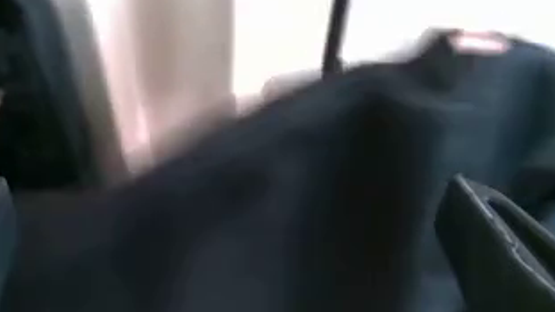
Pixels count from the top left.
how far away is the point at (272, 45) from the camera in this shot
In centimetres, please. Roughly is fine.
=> Its depth is about 81 centimetres.
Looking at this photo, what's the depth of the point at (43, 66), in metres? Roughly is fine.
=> The camera is 0.43 metres from the point at (43, 66).
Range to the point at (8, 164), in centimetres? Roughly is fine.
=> 43 centimetres.
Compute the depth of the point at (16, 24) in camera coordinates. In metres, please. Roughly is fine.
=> The camera is 0.41 metres from the point at (16, 24).
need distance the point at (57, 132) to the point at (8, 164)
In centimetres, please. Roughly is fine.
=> About 5 centimetres, straight-line.
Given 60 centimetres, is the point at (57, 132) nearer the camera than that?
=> Yep.
